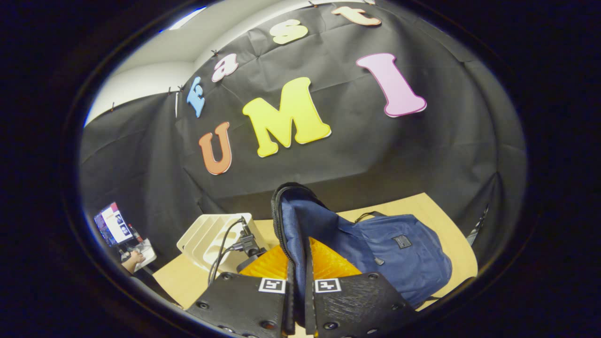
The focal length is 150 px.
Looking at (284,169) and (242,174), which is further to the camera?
(242,174)

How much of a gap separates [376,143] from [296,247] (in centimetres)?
48.1

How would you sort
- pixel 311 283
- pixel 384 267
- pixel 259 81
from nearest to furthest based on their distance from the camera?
1. pixel 311 283
2. pixel 384 267
3. pixel 259 81

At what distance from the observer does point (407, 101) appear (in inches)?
13.73

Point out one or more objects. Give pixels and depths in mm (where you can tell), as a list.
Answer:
- light wooden table [423,211]: 387 mm
- cream plastic bookshelf rack [211,237]

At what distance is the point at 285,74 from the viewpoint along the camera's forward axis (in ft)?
1.727

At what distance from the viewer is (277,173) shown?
656mm

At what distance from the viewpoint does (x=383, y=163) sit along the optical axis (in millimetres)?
475

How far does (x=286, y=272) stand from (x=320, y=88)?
2.000 ft

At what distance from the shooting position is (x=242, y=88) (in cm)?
61.5

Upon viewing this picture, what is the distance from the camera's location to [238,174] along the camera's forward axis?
0.743 meters

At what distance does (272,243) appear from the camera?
1.695ft

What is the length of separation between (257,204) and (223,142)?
42.4cm

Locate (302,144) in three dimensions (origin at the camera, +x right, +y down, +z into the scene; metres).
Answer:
(0.004, -0.125, 0.583)

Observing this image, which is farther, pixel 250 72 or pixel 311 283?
pixel 250 72

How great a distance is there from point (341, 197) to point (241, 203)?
54.5 cm

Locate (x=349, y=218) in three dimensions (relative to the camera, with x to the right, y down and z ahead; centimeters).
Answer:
(18.9, 20.3, 54.5)

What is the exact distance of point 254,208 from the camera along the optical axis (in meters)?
0.761
